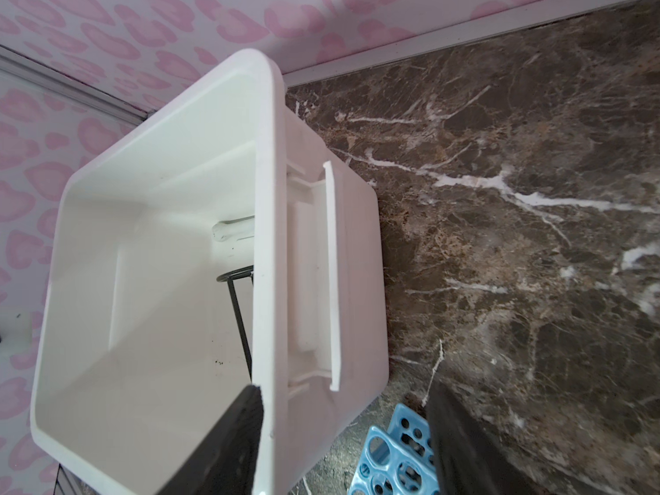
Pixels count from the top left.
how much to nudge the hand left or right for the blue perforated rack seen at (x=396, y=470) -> Right: 4cm
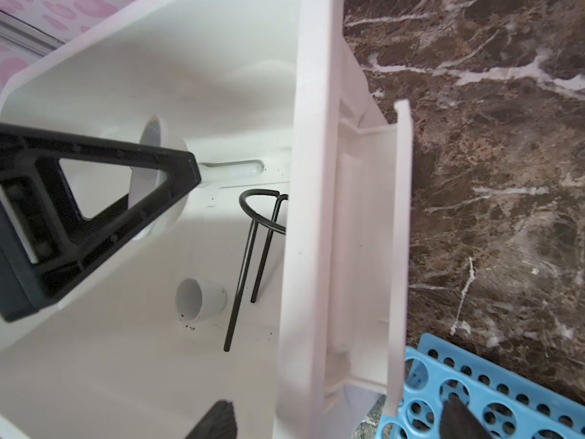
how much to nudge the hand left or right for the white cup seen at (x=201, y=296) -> Left: 13cm
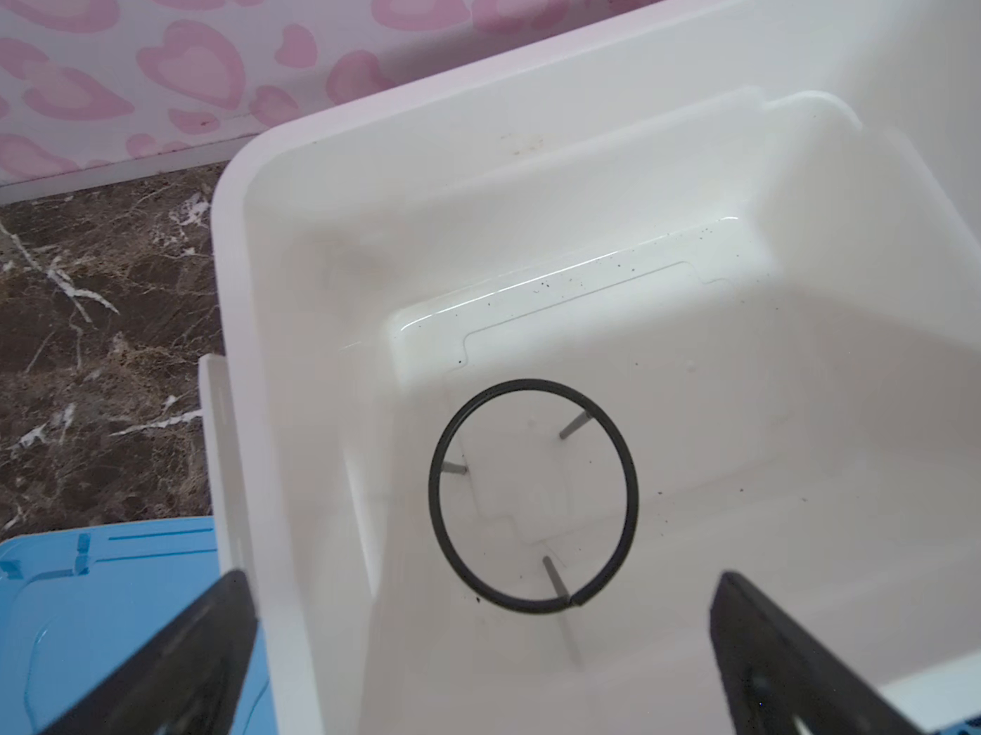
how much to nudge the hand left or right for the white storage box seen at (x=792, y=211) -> Right: 20cm
